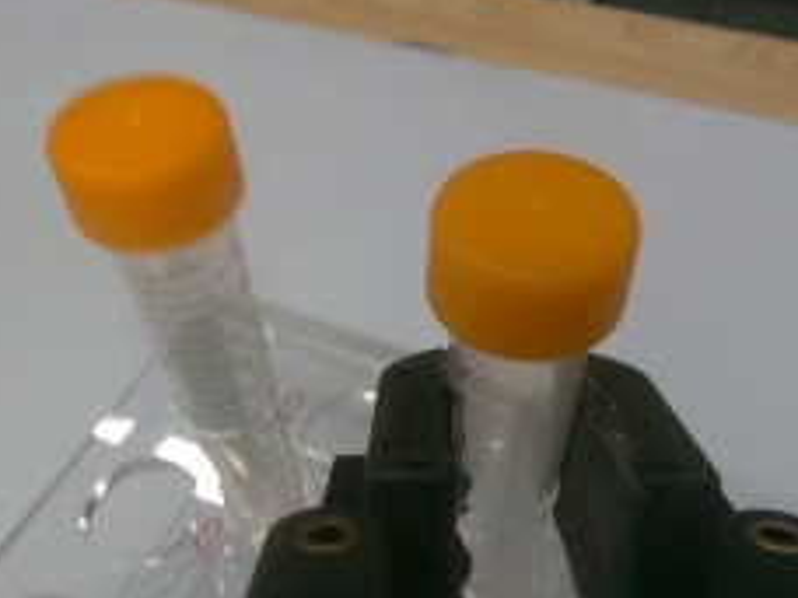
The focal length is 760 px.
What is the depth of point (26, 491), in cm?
19.5
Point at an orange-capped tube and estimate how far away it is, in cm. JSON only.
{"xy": [141, 152], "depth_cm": 8.4}
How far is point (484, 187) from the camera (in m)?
0.064
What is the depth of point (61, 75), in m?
0.310
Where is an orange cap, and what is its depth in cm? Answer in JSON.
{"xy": [533, 225], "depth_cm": 6.1}
